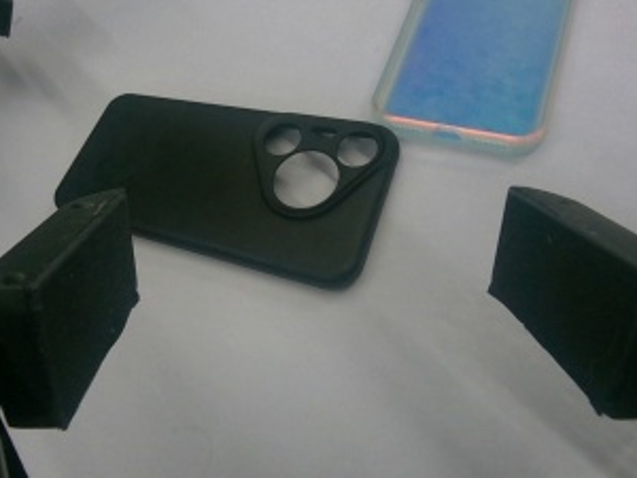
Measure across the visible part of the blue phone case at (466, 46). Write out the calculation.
Real size ≈ 7.6 cm
Endpoints: (400, 30), (555, 68)
Size in the image = √((555 - 400)² + (68 - 30)²) = 160 px
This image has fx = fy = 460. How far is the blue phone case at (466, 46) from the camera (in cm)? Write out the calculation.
Distance = focal length × real size / size in the image = 460 × 7.6 / 160 = 21.9 cm
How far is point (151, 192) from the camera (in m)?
0.218
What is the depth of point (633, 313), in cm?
6.8
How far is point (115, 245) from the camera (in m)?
0.088
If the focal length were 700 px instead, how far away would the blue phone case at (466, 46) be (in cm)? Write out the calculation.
Distance = focal length × real size / size in the image = 700 × 7.6 / 160 = 33.2 cm
